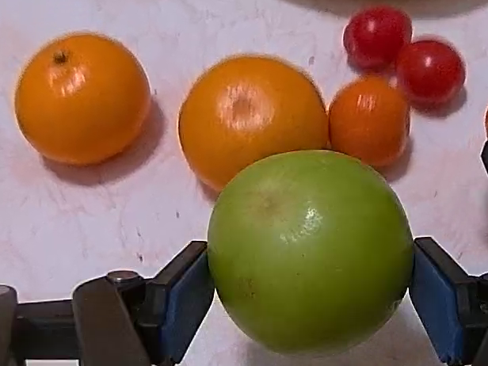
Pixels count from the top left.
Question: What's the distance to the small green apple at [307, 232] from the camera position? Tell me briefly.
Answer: The small green apple at [307, 232] lies at roughly 12.5 cm from the camera.

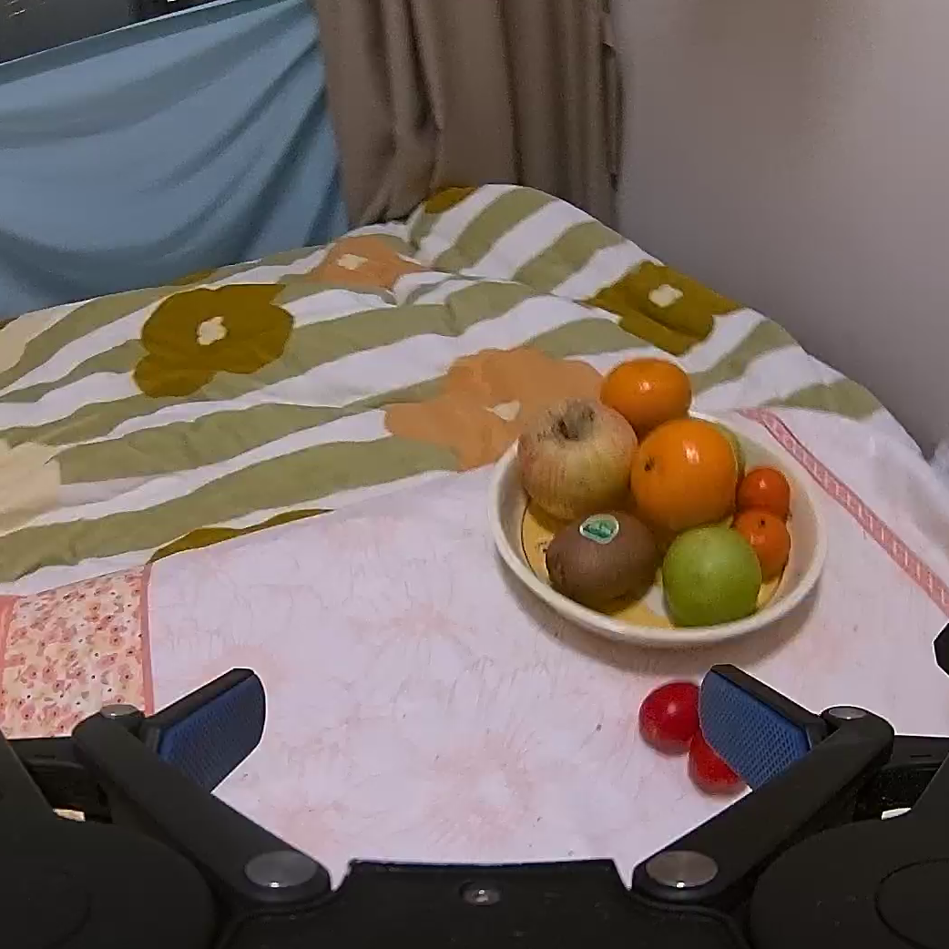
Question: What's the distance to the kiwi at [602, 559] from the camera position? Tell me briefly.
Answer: The kiwi at [602, 559] lies at roughly 34.0 cm from the camera.

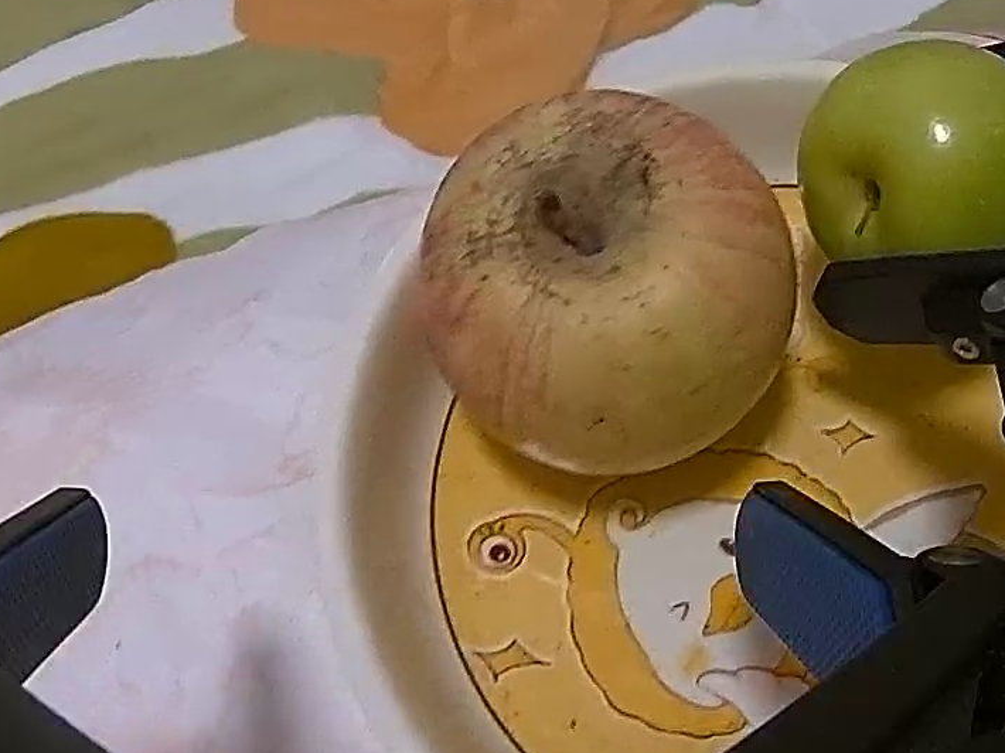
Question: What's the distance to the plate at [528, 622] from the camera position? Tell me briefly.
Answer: The plate at [528, 622] lies at roughly 19.9 cm from the camera.

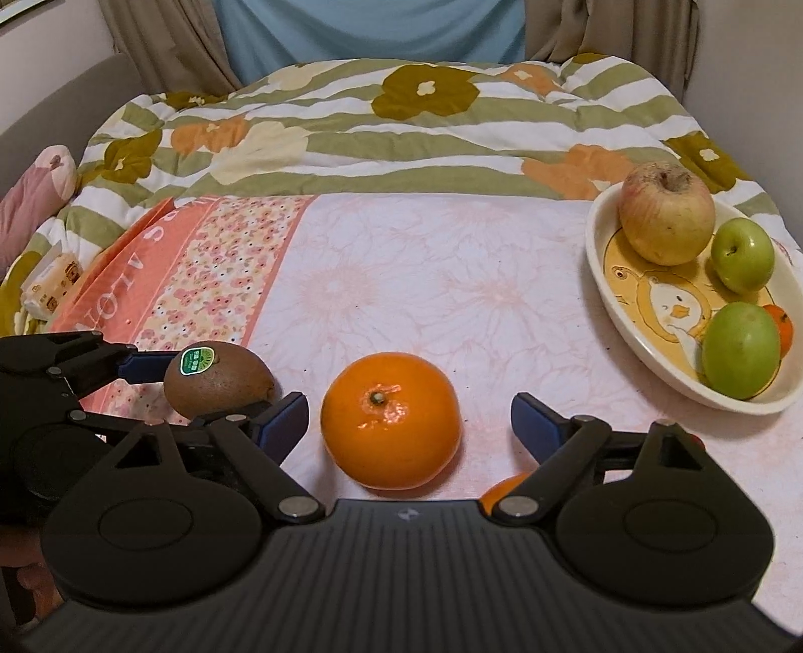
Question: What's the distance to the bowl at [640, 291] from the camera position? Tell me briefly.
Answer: The bowl at [640, 291] lies at roughly 20.9 cm from the camera.

